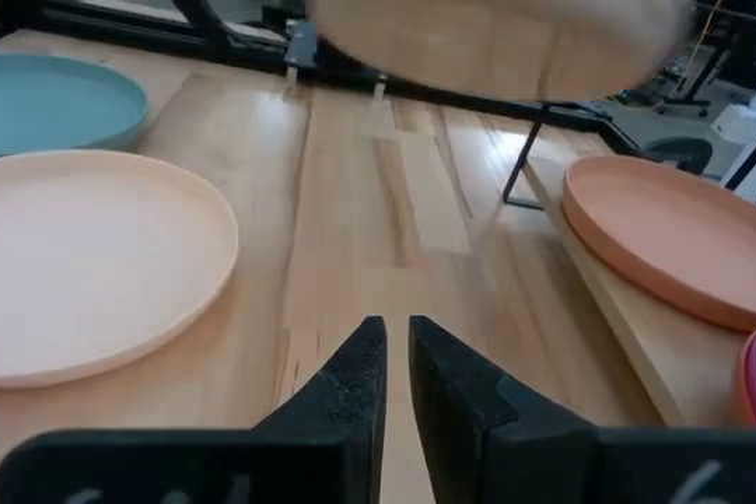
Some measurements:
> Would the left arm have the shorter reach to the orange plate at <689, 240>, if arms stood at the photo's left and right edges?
no
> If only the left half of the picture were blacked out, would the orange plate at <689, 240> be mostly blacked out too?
no
